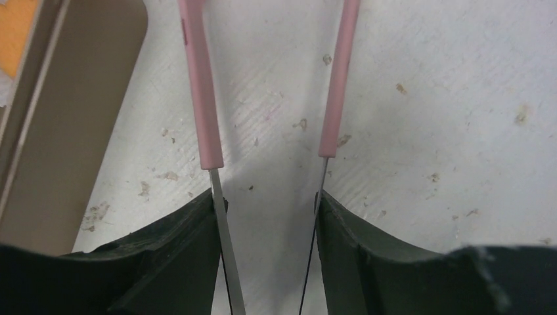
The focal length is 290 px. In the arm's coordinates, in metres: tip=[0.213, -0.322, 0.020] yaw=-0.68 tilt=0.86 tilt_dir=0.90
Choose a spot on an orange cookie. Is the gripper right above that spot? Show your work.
Orange cookie: at (18, 29)
Spot straight below the gripper: (268, 191)
Error right in the image ~ -0.124 m
Error up in the image ~ 0.082 m
Image right, in the arm's axes = (cos(yaw), sin(yaw)) = (cos(-0.68), sin(-0.68)) = (0.778, -0.629)
Image up, in the arm's axes = (-sin(yaw), cos(yaw)) = (0.629, 0.778)
Move = error right * image right + error up * image up = -0.124 * (0.778, -0.629) + 0.082 * (0.629, 0.778) = (-0.045, 0.142) m
New position = tip + move = (0.213, -0.322) + (-0.045, 0.142) = (0.168, -0.180) m
Length of the move = sqrt((-0.045)**2 + 0.142**2) = 0.149 m
Lined up (within 0.02 m)? 0.149 >= 0.02, so no
